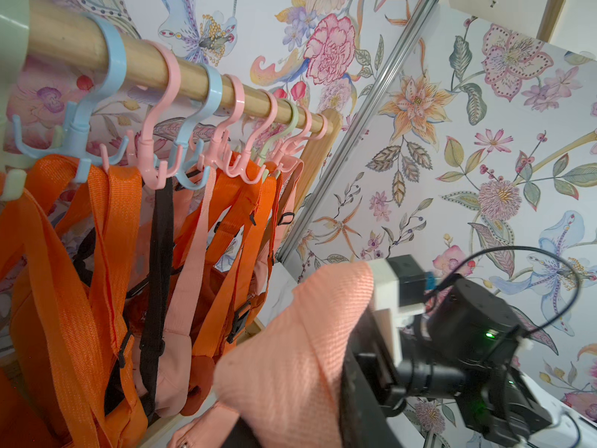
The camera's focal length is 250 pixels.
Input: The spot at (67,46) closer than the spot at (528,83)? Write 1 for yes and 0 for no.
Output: 1
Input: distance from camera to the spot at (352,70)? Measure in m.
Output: approx. 0.672 m
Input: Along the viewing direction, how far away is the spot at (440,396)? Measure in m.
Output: approx. 0.244 m
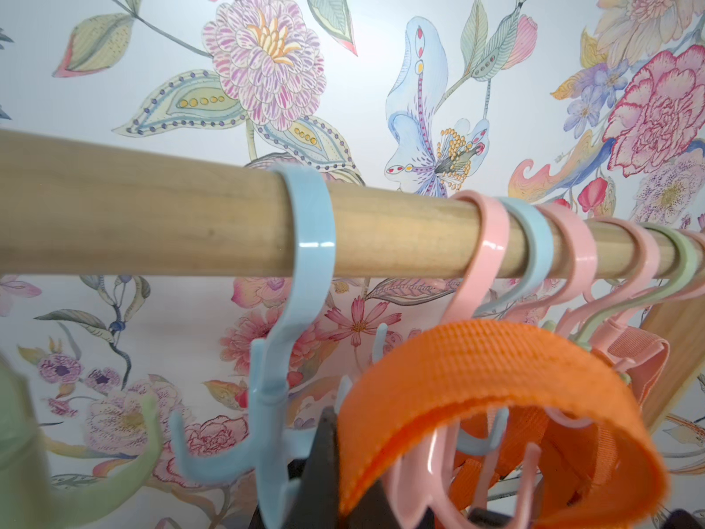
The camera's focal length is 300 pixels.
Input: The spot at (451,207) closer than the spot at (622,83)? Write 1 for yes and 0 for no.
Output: 1
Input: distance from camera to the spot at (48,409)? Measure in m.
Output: approx. 0.317 m
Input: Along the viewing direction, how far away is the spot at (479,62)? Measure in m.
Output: approx. 0.302 m
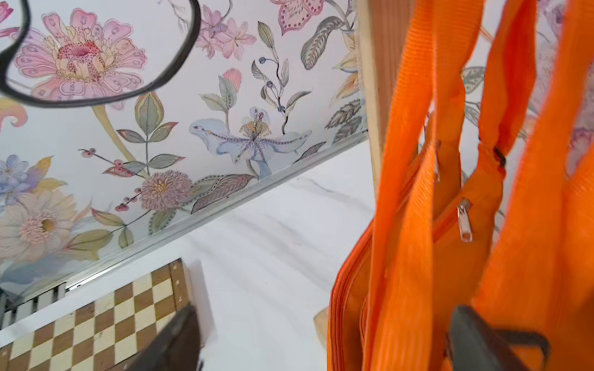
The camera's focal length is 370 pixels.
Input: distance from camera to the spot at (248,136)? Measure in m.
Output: approx. 0.687 m
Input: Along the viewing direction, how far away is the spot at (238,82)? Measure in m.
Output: approx. 0.614 m
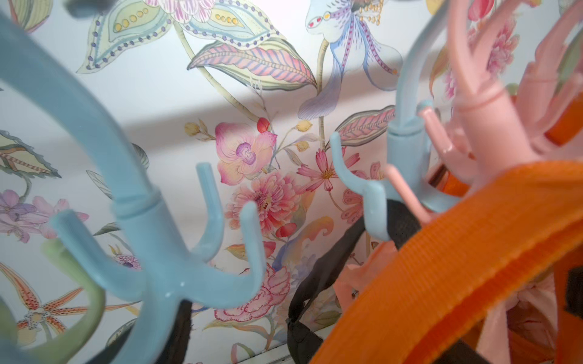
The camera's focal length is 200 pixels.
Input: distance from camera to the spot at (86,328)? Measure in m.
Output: approx. 0.074 m
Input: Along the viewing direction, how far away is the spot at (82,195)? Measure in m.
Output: approx. 0.250 m
